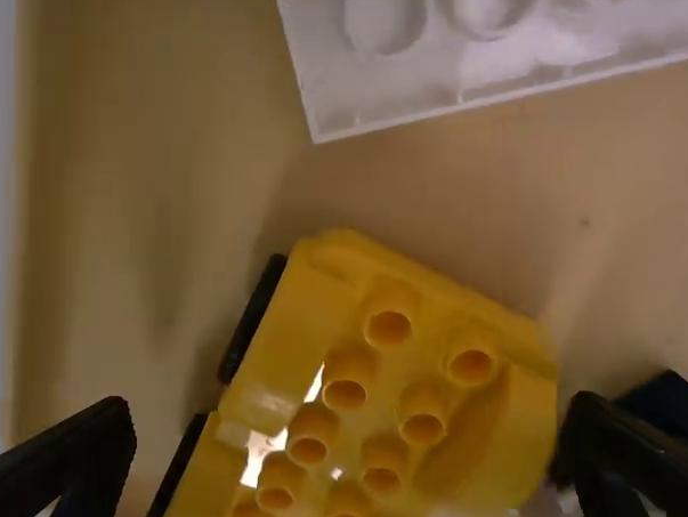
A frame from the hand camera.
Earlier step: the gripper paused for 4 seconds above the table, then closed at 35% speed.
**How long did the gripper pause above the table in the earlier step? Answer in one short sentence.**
It paused for 4 seconds.

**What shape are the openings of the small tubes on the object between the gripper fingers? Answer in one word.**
Round

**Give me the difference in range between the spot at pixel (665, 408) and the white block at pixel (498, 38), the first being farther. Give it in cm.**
roughly 3.4 cm

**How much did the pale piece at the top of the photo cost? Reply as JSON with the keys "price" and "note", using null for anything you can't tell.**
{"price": null, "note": "The photo doesn't show what the piece cost."}

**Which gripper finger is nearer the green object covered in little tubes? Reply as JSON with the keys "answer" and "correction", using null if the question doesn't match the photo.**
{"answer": null, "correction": "The object covered in little tubes is yellow, not green."}

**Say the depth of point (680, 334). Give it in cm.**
roughly 10.0 cm

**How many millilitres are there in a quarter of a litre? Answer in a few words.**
250 millilitres

